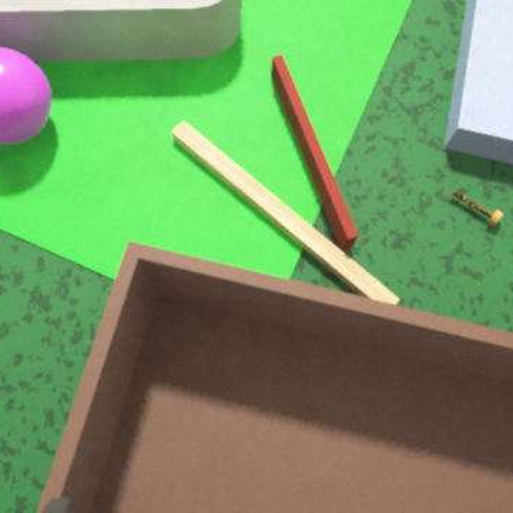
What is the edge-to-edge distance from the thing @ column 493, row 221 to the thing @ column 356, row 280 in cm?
9.4
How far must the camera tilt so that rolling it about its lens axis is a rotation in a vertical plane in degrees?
71
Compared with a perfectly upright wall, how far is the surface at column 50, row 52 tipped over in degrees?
0
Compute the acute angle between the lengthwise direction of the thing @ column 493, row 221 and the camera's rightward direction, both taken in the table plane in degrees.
35
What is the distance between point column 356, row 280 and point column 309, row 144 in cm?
10.4
